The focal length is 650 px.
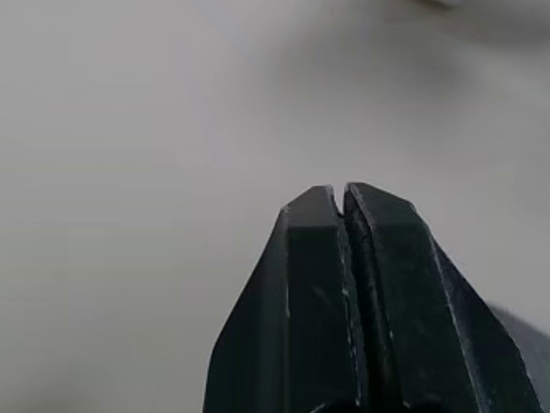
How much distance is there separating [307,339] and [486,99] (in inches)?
7.67

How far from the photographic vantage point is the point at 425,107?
0.230m

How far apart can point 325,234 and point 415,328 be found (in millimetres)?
17

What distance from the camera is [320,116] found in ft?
0.722

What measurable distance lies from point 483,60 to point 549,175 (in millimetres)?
64

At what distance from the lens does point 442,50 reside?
0.256 meters

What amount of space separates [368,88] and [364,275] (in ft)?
0.560

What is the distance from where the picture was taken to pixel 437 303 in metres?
0.067

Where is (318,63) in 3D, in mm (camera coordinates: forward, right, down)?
(241, 16, -54)

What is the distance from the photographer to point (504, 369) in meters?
0.064

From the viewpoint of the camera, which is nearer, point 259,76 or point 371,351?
point 371,351

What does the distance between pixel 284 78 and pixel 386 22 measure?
0.203 ft

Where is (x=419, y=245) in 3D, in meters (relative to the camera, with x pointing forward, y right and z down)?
(0.074, 0.016, 0.004)

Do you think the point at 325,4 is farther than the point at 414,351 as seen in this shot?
Yes

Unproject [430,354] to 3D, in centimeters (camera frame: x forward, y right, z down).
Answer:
(6.3, 1.5, 1.4)

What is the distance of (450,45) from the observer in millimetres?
258

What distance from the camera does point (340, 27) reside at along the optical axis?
259mm

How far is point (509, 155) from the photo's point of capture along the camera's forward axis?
21.8 cm

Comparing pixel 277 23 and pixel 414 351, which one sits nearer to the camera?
pixel 414 351

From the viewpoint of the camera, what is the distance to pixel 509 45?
10.33 inches

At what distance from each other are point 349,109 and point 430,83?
1.47 inches
